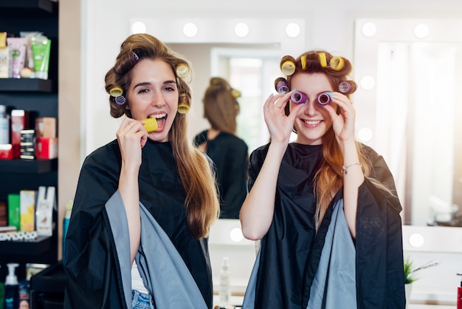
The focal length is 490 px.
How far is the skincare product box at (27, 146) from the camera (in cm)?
213.7
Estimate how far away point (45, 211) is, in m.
2.193
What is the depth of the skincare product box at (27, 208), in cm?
220.1
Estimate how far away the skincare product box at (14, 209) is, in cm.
223.2
